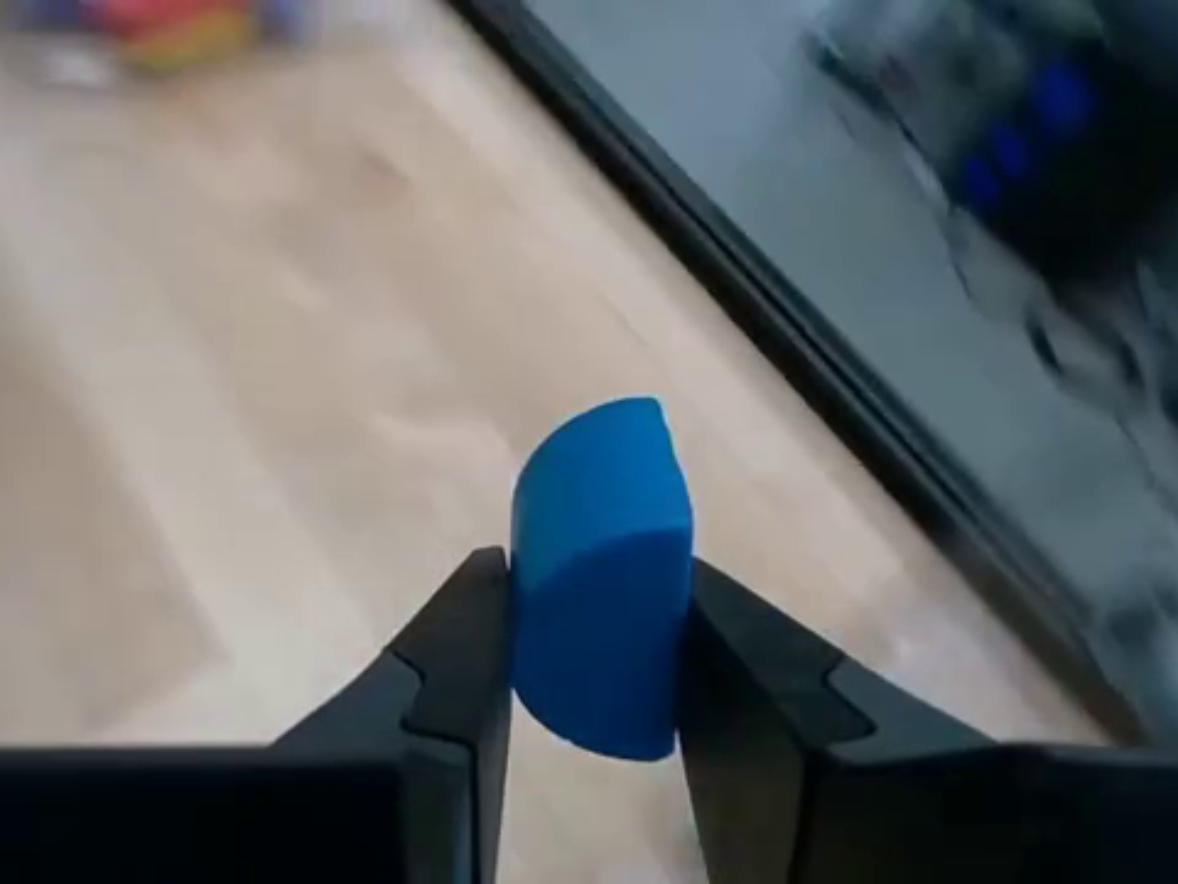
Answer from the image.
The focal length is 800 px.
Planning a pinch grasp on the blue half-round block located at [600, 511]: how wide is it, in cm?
I'd put it at 2.0 cm.
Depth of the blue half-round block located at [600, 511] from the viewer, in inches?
Depth: 3.6 in.
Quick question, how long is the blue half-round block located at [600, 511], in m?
I make the blue half-round block located at [600, 511] about 0.044 m.
